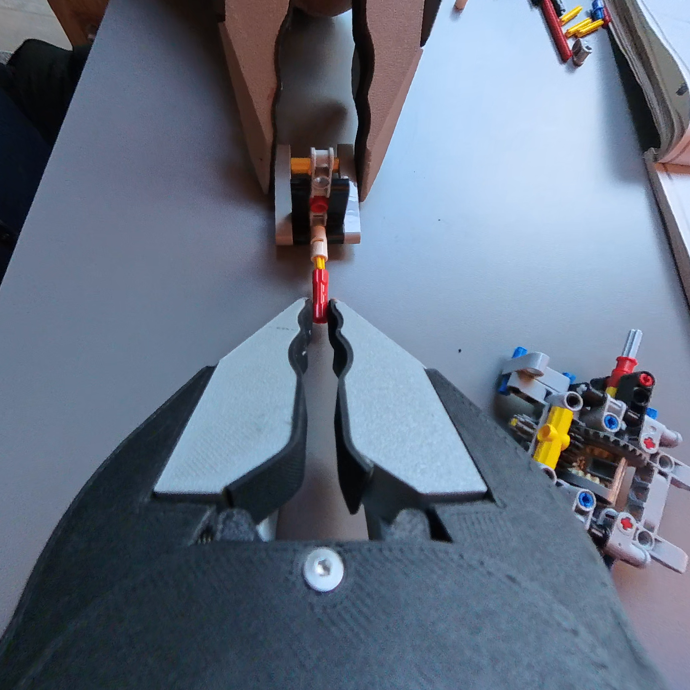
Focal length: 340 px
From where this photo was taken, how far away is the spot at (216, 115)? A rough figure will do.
Roughly 0.17 meters
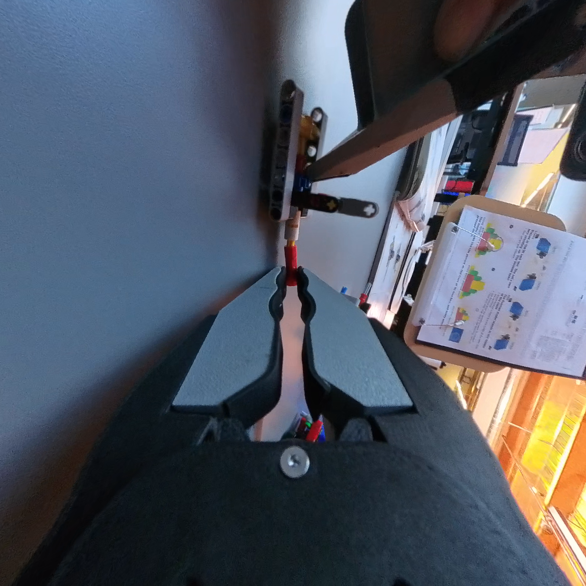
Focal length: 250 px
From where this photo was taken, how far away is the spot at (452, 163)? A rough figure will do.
Roughly 2.13 meters
